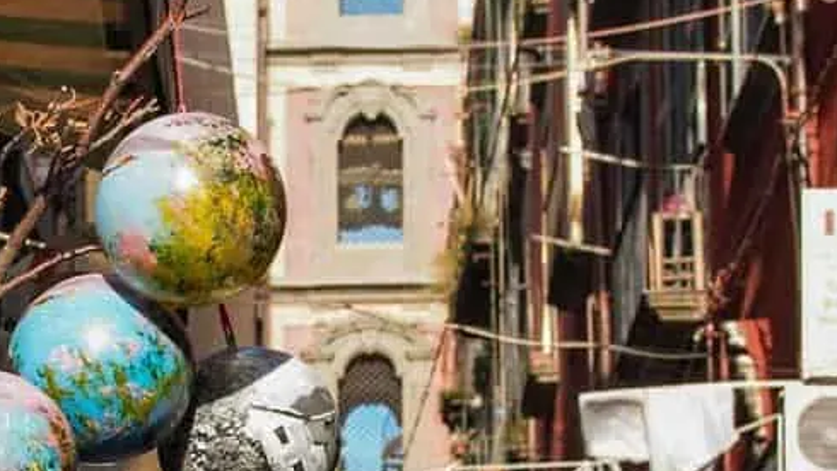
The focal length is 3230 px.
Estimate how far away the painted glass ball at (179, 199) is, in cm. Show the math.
Edges: (187, 112), (187, 311)
Actual size ≈ 27.5 cm
Apparent size = 311 - 112 = 199 px
Depth = focal length · actual size / apparent size = 3230 · 27.5 / 199 = 446.4 cm
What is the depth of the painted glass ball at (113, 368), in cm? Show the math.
Edges: (41, 294), (159, 444)
Actual size ≈ 26.5 cm
Apparent size = √((159 - 41)² + (444 - 294)²) = 191 px
Depth = focal length · actual size / apparent size = 3230 · 26.5 / 191 = 448.1 cm
